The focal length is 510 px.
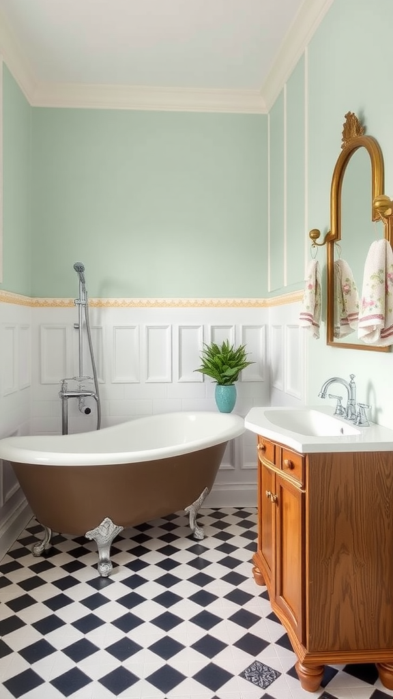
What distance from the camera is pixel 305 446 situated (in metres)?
1.81

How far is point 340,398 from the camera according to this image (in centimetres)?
225

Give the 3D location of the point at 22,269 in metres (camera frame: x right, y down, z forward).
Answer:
(-1.22, -0.56, 3.55)

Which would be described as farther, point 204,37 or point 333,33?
point 204,37

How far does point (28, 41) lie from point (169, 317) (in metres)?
1.97

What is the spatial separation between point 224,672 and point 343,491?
85cm

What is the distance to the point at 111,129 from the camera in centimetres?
377

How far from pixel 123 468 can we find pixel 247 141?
8.62ft

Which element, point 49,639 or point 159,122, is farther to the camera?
point 159,122

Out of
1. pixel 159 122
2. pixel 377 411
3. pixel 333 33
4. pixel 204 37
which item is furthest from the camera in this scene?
pixel 159 122

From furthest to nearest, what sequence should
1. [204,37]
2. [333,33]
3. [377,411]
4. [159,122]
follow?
[159,122]
[204,37]
[333,33]
[377,411]

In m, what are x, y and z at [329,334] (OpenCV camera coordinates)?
(0.68, -0.08, 2.59)

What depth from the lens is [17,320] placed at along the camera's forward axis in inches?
133

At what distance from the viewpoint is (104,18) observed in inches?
113

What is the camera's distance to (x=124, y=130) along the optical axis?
3.78 meters

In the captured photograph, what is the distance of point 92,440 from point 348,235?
2.05m

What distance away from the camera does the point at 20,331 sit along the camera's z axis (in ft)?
11.3

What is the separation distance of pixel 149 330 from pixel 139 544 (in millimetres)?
1516

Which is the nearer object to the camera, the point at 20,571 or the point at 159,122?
the point at 20,571

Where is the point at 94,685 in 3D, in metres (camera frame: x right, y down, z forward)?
(-0.38, 1.24, 1.88)

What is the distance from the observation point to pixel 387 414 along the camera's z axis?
6.64 ft

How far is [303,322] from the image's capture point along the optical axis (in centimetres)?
263

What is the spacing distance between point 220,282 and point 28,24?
6.62 ft
